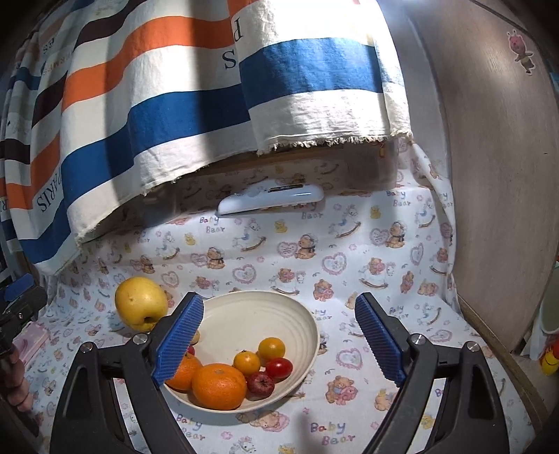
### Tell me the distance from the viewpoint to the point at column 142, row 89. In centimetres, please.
17.5 cm from the camera.

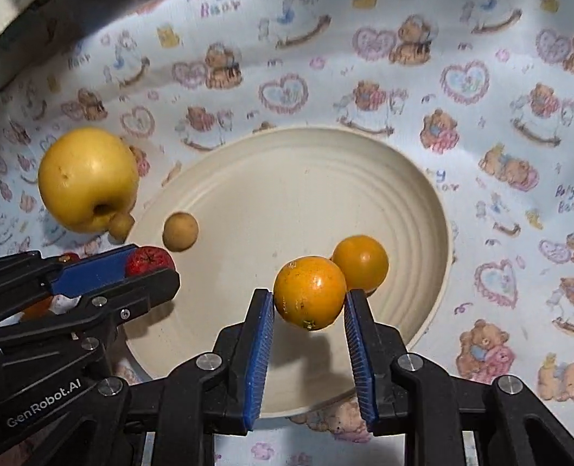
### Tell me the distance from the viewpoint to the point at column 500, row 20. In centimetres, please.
14.9 cm from the camera.

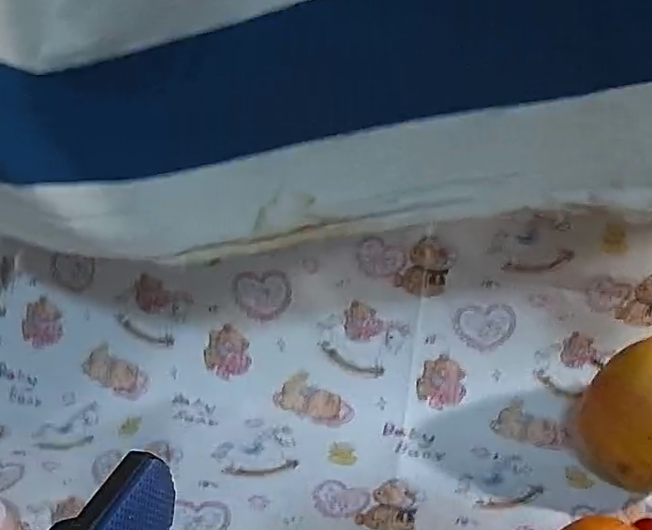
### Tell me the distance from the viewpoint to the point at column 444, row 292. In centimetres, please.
32.1 cm from the camera.

